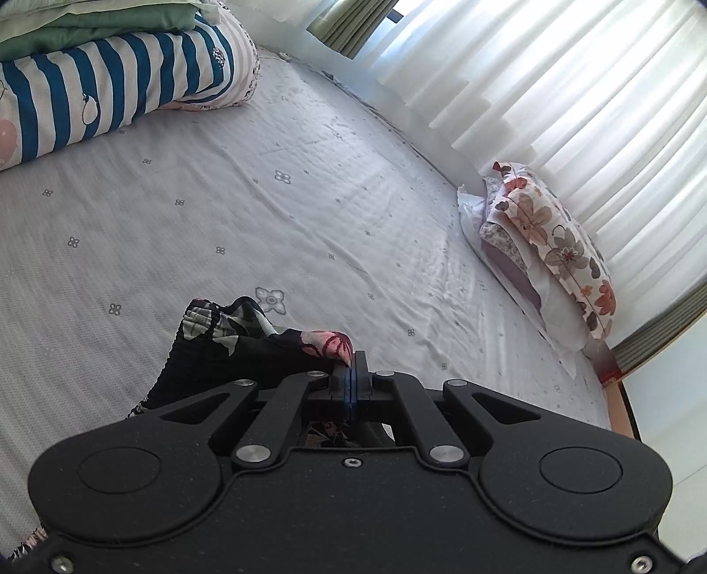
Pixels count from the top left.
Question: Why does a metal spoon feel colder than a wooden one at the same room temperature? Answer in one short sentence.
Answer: Metal conducts heat away from your hand faster than wood does.

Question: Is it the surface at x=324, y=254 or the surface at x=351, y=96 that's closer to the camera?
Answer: The surface at x=324, y=254 is closer to the camera.

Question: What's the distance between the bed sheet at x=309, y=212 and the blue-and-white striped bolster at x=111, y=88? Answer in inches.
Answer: Somewhere around 14.2 inches.

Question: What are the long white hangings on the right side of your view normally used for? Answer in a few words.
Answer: Covering a window

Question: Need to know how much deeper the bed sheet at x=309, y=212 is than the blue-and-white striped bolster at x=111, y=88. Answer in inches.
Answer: About 9.8 inches further away.

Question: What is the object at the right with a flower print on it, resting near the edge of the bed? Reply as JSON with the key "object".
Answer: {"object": "pillow"}

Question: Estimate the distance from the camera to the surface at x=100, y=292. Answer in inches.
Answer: It's roughly 9.0 inches from the lens.

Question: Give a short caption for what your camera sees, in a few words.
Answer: Gripper holding dark floral fabric

